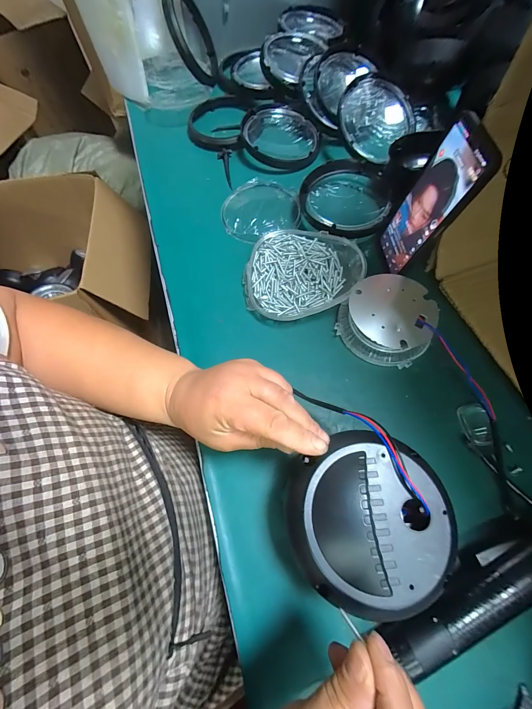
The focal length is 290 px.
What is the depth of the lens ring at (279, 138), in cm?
49.9
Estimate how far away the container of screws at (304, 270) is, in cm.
38.5
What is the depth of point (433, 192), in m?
0.328
